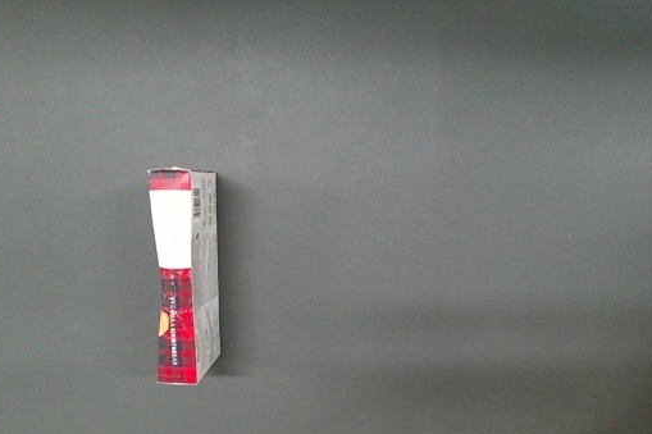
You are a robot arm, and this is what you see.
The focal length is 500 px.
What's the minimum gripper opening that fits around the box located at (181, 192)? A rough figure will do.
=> Around 6 centimetres.
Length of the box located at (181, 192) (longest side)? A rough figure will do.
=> Around 21 centimetres.
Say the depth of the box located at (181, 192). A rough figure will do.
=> Around 43 centimetres.
